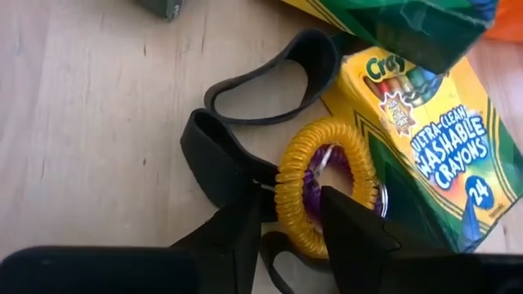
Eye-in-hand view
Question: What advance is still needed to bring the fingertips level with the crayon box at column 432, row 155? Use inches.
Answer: Approx. 0.6 in.

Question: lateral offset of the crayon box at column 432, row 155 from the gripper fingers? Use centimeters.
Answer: Right: 6.6 cm.

